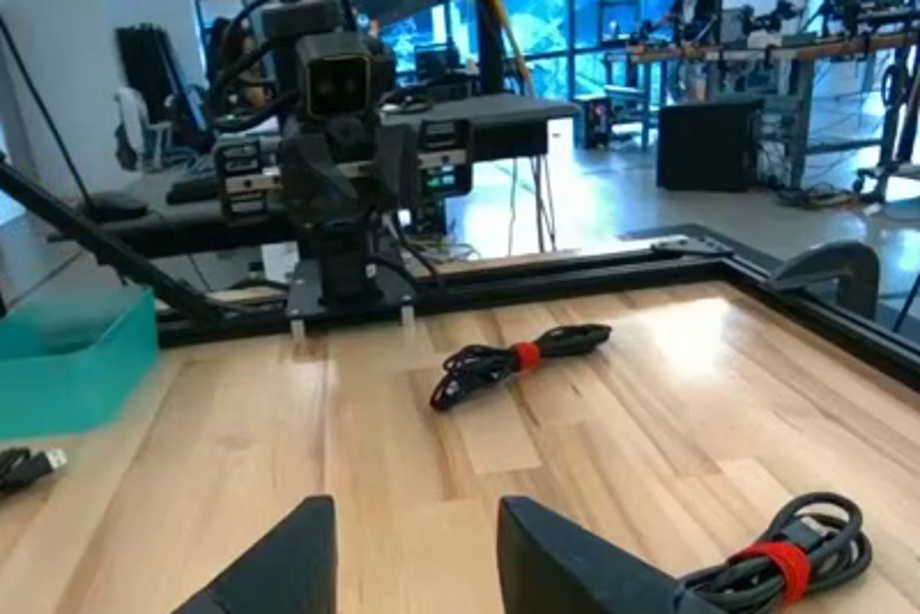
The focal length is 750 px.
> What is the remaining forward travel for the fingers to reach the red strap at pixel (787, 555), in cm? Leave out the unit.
17
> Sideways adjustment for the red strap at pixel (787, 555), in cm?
right by 17
